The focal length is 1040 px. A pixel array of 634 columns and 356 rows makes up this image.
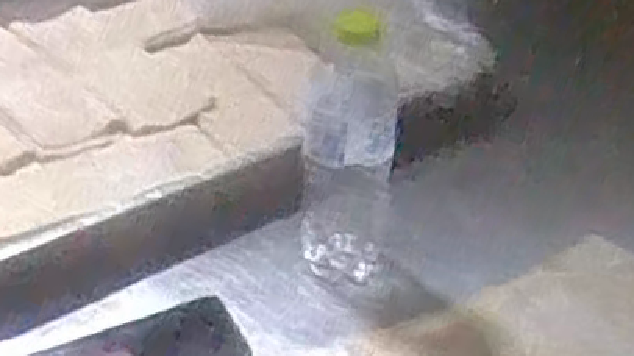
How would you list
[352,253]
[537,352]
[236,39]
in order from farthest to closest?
[236,39] > [352,253] > [537,352]

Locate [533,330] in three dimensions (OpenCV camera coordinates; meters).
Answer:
(0.174, 0.123, 0.829)

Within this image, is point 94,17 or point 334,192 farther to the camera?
point 94,17

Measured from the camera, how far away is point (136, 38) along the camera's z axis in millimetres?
1243

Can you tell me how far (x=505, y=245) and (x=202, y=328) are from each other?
276 millimetres

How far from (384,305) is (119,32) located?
558 millimetres

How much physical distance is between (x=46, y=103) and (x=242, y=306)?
1.031 ft

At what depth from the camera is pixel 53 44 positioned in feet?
3.772

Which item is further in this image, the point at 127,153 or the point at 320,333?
the point at 127,153

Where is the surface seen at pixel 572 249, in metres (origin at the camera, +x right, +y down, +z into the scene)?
(0.220, 0.061, 0.892)

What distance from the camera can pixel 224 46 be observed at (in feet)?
3.747

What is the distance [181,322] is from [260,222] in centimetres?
14.0

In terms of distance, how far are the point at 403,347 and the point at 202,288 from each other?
0.174 metres

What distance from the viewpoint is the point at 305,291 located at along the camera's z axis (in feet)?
2.843

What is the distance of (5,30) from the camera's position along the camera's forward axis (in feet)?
3.703

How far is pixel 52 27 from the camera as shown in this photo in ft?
3.873

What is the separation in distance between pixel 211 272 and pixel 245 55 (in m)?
0.315

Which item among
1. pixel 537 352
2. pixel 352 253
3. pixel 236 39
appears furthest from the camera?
pixel 236 39

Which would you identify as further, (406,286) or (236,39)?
(236,39)

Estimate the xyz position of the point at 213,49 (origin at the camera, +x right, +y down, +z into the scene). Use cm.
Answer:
(-11.3, -14.0, 114.7)

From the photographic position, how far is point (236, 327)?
0.817 meters

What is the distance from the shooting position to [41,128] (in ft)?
3.230

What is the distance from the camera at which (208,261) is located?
88.6cm
